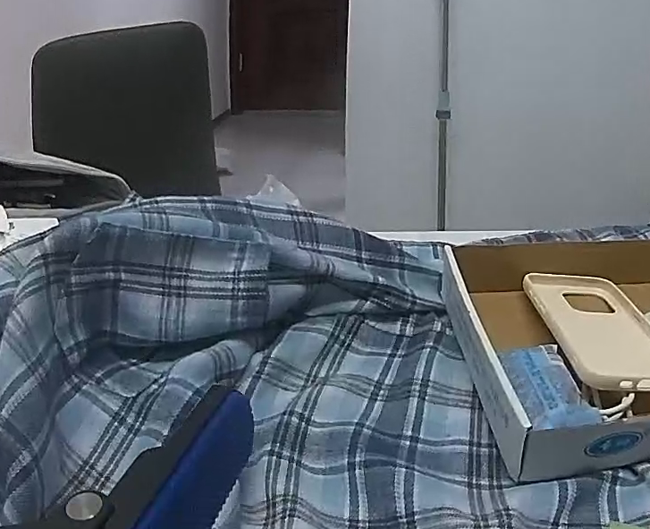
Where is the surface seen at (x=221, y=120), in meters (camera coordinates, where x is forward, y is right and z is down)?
(4.059, -0.825, -1.067)

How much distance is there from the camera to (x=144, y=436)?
10.02 inches

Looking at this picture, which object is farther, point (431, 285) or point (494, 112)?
point (494, 112)

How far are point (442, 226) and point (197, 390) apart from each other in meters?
1.302

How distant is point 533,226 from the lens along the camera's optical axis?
147.0cm

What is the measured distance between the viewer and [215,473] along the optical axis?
99 mm

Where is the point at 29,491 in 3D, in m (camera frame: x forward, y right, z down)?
(0.195, -0.132, 0.094)

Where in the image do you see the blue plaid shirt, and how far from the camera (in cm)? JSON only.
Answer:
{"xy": [326, 437], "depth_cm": 28.1}

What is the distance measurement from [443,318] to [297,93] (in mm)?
3946

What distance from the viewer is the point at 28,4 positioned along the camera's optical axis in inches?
67.11

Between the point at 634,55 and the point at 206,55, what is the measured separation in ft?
3.541

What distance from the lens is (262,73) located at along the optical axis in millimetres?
4057

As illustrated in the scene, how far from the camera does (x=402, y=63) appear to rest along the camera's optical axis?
1338 millimetres

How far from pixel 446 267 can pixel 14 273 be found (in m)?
0.274

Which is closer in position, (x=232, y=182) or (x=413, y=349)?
(x=413, y=349)

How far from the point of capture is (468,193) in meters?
1.460

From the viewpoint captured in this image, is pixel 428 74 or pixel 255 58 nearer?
pixel 428 74

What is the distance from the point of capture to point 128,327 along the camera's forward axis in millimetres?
306
